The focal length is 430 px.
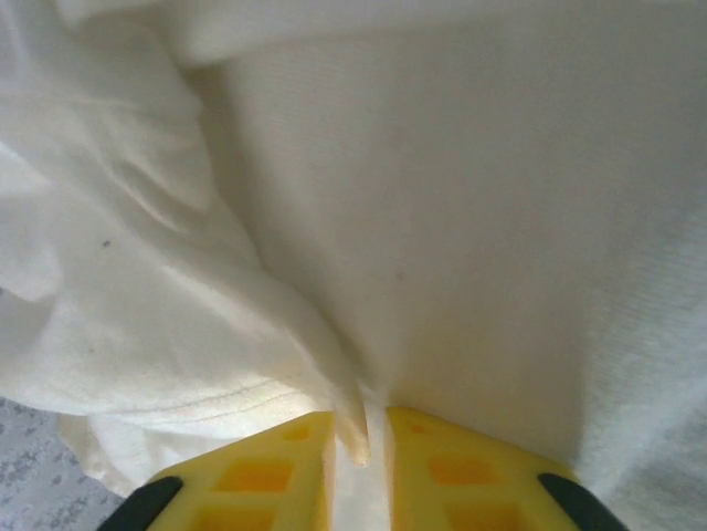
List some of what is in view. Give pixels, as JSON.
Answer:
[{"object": "shirt", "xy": [442, 166]}]

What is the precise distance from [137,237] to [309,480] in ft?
0.219

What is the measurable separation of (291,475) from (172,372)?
54 millimetres

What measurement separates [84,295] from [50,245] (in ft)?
0.056

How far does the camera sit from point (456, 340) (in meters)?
0.075

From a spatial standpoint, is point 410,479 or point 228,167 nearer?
point 410,479

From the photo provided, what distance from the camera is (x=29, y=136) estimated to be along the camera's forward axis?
0.328 ft

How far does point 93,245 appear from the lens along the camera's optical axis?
11.1 centimetres

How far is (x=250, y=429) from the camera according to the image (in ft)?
0.353

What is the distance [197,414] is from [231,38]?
0.086 m

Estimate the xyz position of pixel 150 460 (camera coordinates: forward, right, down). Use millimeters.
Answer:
(163, -78, 74)

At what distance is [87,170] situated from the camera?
3.90 inches

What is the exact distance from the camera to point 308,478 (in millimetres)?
64

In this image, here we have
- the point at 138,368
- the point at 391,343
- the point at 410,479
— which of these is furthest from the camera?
the point at 138,368

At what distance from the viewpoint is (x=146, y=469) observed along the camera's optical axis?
0.548 ft

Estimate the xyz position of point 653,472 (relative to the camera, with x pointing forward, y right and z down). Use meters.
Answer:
(0.066, 0.046, 0.032)

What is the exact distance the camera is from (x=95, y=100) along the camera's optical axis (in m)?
0.089
